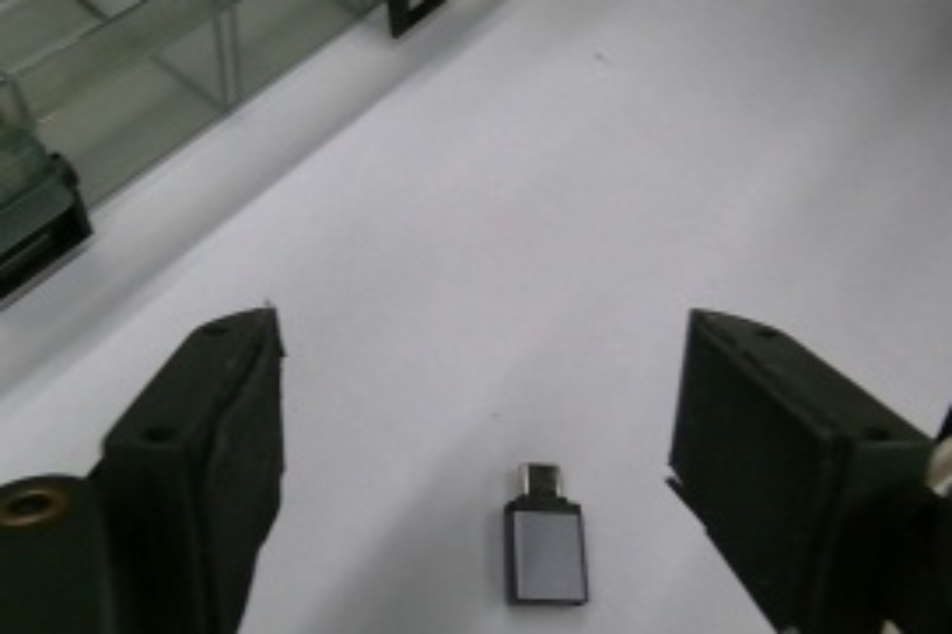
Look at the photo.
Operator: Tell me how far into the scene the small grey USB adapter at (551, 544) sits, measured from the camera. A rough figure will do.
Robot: 14 cm
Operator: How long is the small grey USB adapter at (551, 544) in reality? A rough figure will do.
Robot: 3 cm
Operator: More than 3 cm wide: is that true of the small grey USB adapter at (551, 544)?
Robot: nope
